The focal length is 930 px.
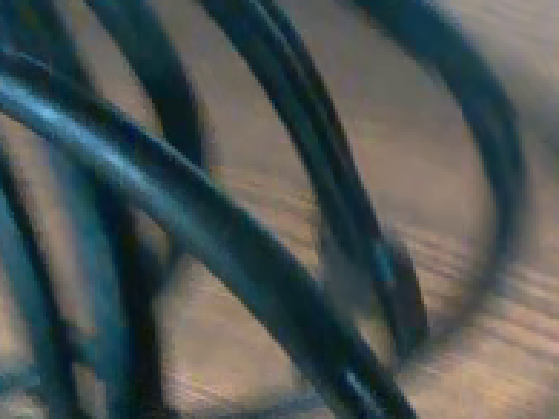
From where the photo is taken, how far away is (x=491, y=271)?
40.8 centimetres

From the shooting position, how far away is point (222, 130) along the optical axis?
0.48 metres

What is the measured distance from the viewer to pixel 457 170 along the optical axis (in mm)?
440

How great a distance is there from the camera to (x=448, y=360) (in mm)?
393

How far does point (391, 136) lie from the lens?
46.0cm
